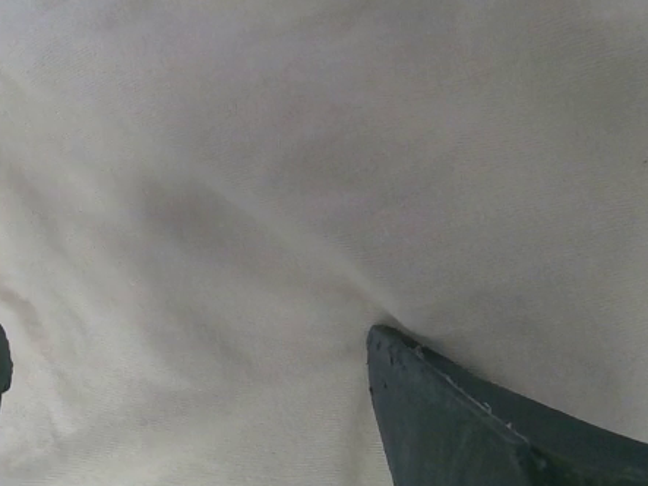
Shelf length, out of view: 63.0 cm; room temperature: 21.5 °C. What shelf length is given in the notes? 63.0 cm
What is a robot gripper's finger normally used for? It is used to grasp and hold objects.
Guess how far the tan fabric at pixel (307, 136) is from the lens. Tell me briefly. Maybe 14.7 cm.
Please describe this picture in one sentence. A dark, pointed gripper finger reaches in from the bottom right over a wrinkled, pale beige cloth, with a bit of another dark shape at the left edge.
